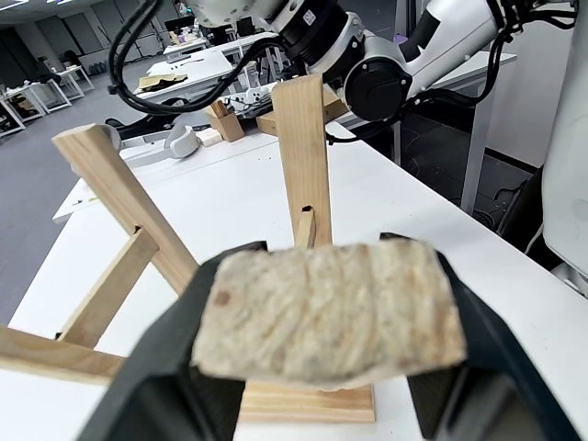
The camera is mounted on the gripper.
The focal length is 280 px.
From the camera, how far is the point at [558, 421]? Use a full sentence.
The point at [558, 421] lies at roughly 1.7 inches from the camera.

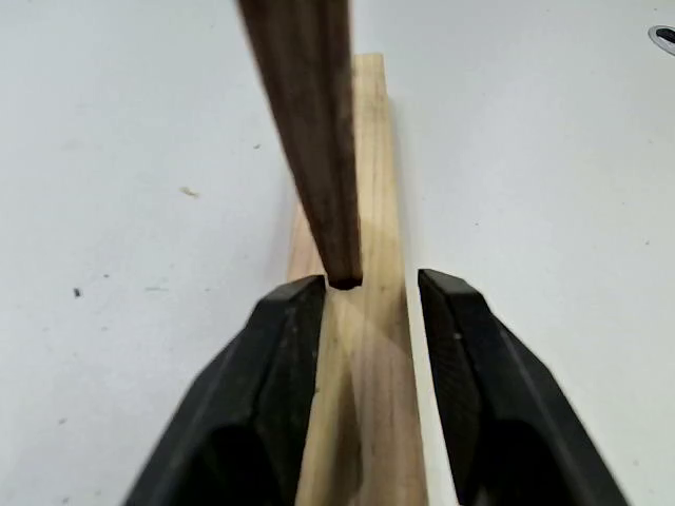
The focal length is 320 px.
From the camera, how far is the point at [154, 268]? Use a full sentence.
The point at [154, 268] lies at roughly 5.0 inches from the camera.

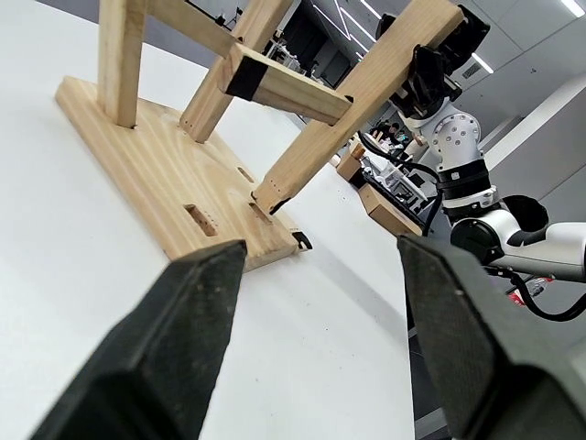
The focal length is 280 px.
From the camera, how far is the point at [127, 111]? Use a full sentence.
The point at [127, 111] lies at roughly 9.6 inches from the camera.

